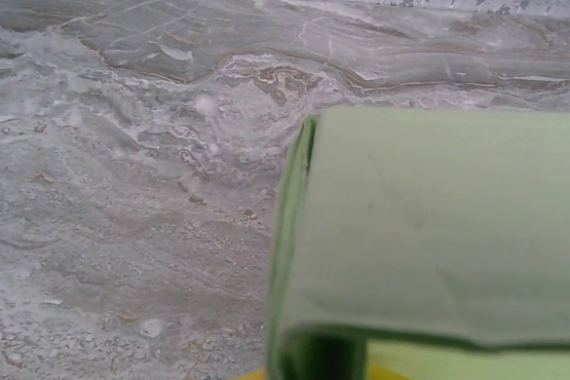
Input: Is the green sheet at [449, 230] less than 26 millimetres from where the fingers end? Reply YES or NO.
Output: NO
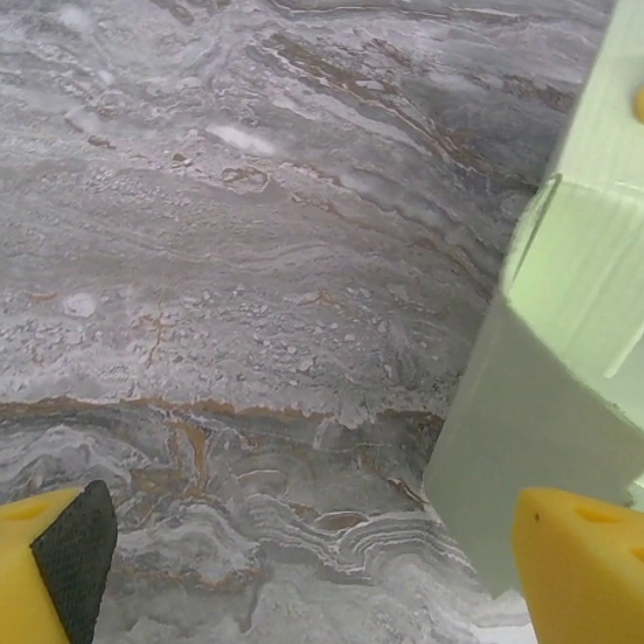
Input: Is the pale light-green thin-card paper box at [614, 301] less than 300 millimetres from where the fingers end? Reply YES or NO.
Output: YES
